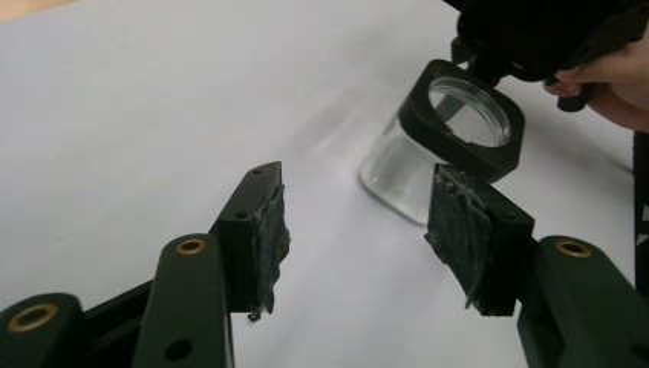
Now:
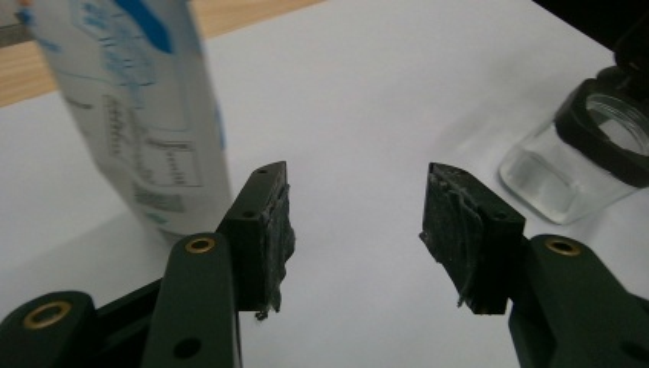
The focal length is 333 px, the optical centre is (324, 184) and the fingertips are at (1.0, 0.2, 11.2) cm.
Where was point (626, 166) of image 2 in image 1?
[473, 161]
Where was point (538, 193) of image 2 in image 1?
[403, 193]
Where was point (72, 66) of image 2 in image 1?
out of view
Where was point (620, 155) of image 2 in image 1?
[464, 149]
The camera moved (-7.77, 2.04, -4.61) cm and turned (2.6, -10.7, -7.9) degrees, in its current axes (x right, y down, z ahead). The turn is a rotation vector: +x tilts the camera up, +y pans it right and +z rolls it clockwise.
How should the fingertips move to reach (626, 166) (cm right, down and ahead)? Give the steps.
Match in image 1: (473, 161)
Lens distortion: small
With the camera's turn undone = (473, 161) rotated by (-2.6, 10.7, 7.9) degrees = (556, 202)
Disparity in x = 556 - 626 = -70 px
Pixels from centre = 556 - 324 = 232 px
Depth = (focal length × move right - pixels from centre × move ahead) / disparity = (333 × (-7.77) - 232 × (-4.61)) / (-70) = (-2587.41 - (-1069.52)) / (-70) = -1517.89 / (-70) = 21.7 cm
Right of the camera ≈ 19.9 cm
Down from the camera ≈ -1.2 cm
From the fingertips = (right, down, depth) - fingertips = (19.9, -1.2, 21.7) - (1.0, 0.2, 11.2) = (18.9, -1.4, 10.5) cm
Between the fingers? no
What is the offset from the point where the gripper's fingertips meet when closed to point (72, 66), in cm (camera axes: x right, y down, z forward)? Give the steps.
Match in image 1: out of view, so can't triangulate
Depth ≈ 10.8 cm
Right of the camera = (x - centre x) × depth / focal length = (72 - 324) × 10.8 / 333 = -8.2 cm
Down from the camera = (y - centre y) × depth / focal length = (66 - 184) × 10.8 / 333 = -3.8 cm
From the fingertips = (right, down, depth) - fingertips = (-8.2, -3.8, 10.8) - (1.0, 0.2, 11.2) = (-9.2, -4.0, -0.4) cm
Between the fingers? no
